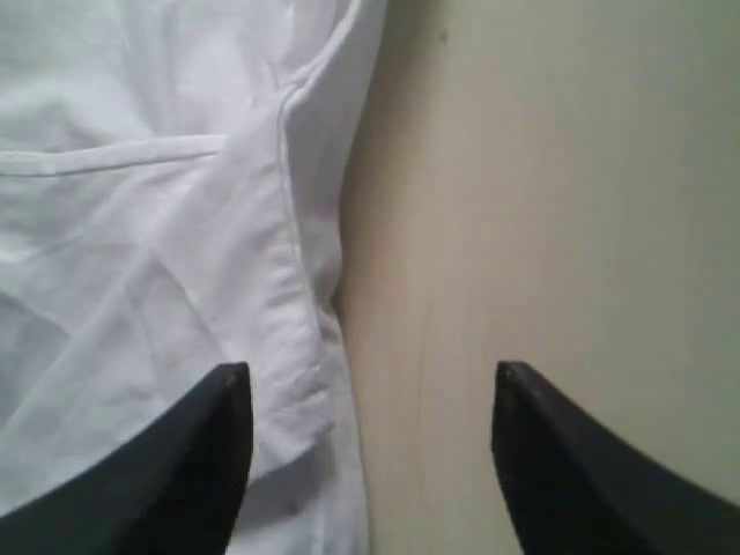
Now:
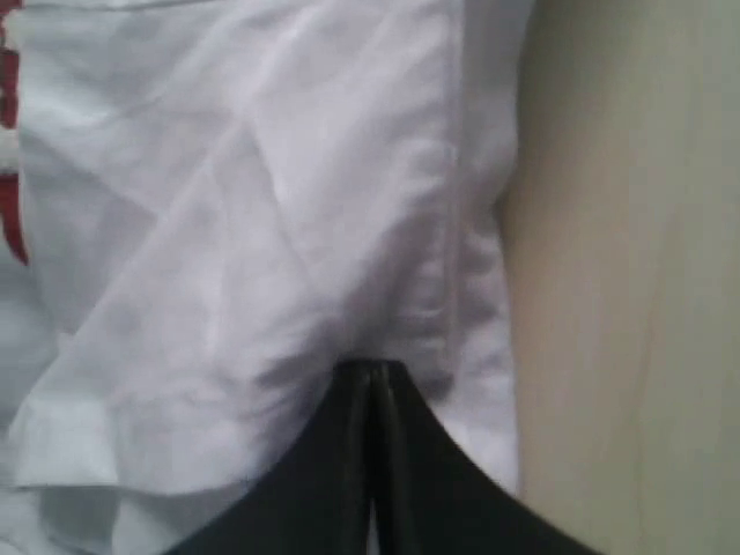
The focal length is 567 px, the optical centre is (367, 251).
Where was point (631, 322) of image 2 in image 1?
[419, 371]
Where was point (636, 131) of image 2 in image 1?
[407, 244]
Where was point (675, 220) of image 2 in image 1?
[436, 300]
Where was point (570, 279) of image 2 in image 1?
[379, 346]
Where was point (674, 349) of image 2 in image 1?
[447, 387]
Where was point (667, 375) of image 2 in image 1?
[445, 406]
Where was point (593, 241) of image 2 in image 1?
[390, 318]
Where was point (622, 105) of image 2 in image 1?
[397, 229]
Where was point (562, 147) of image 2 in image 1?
[364, 257]
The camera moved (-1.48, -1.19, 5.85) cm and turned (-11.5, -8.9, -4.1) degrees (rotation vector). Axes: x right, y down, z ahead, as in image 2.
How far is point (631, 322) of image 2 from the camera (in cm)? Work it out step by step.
Same point in image 1: (419, 371)
Lens distortion: small
Corrected for the turn = (419, 371) rotated by (11.5, 8.9, 4.1) degrees = (503, 263)
Shift in x = 503 - 631 = -128 px
Pixels from centre = 503 - 367 = 136 px
Depth = (focal length * move right - pixels from centre * move ahead) / shift = (567 * (-1.48) - 136 * 5.85) / (-128) = (-839.16 - 795.6) / (-128) = -1634.76 / (-128) = 12.8 cm
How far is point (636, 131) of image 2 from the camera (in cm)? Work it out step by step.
Same point in image 1: (407, 244)
Lens distortion: small
Corrected for the turn = (407, 244) rotated by (11.5, 8.9, 4.1) degrees = (504, 133)
Shift in x = 504 - 636 = -132 px
Pixels from centre = 504 - 367 = 137 px
Depth = (focal length * move right - pixels from centre * move ahead) / shift = (567 * (-1.48) - 137 * 5.85) / (-132) = (-839.16 - 801.45) / (-132) = -1640.61 / (-132) = 12.4 cm
